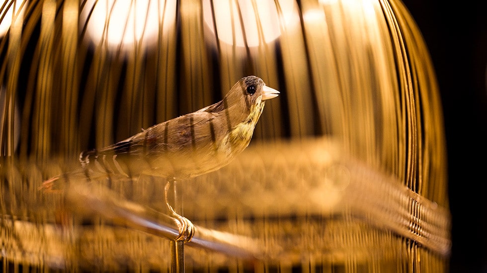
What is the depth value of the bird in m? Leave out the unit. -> 0.370
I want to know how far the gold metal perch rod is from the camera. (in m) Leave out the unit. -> 0.369
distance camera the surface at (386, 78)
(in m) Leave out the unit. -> 0.485
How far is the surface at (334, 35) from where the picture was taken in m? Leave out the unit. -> 0.446
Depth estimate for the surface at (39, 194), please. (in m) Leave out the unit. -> 0.379
